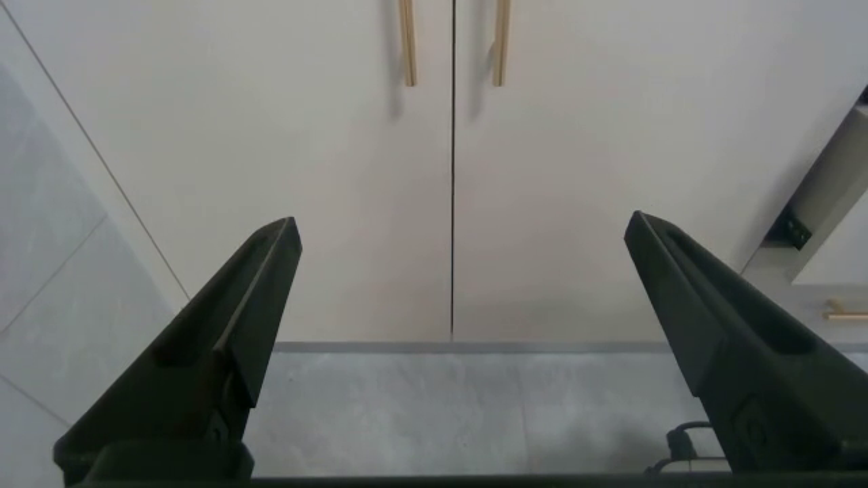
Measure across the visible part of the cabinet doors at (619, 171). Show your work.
Real size ≈ 37.9 cm
Endpoints: (456, 171), (806, 171)
Apparent size = 806 − 456 = 350 px
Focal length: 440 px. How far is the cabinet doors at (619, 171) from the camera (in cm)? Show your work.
Distance = focal length × real size / apparent size = 440 × 37.9 / 350 = 47.6 cm
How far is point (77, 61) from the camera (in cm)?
38.3
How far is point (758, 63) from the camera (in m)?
0.386
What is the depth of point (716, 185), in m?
0.479
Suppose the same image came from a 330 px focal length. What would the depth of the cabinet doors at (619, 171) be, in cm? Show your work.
Distance = focal length × real size / apparent size = 330 × 37.9 / 350 = 35.7 cm
